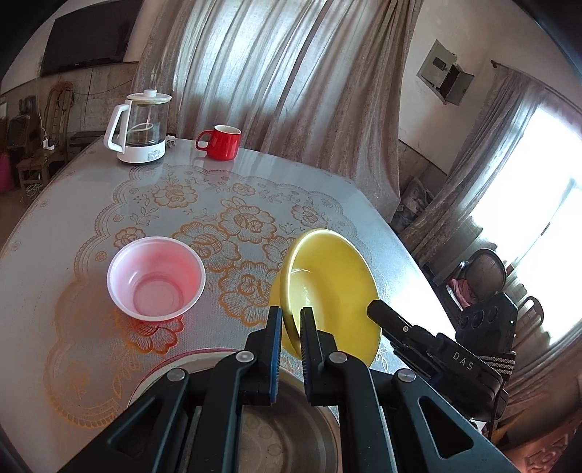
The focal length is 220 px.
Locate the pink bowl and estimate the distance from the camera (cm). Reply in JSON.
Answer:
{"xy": [156, 278], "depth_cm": 25.5}

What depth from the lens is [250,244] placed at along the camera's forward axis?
378mm

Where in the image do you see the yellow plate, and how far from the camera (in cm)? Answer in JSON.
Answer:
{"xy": [327, 287], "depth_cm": 20.3}

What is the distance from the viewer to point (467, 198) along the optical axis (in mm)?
1677

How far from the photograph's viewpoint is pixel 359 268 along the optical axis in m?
0.203

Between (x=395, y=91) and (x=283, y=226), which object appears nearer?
(x=283, y=226)

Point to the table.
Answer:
[55, 233]

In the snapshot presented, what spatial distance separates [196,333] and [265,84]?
1703 mm

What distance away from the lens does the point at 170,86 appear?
111.8 centimetres

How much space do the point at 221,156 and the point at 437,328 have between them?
0.698 meters

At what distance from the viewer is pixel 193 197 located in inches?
16.05

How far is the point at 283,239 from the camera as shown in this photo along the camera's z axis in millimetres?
423

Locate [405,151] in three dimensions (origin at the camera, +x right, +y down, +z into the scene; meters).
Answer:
(1.320, -1.157, 2.097)

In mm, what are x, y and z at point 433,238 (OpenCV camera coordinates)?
(1555, -171, 2053)

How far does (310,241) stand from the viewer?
0.181 m

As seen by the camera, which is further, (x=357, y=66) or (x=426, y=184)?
(x=426, y=184)

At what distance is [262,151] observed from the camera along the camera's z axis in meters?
1.639

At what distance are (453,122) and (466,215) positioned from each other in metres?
1.140

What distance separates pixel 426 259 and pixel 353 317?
7.959ft

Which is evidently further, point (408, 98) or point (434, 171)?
point (434, 171)
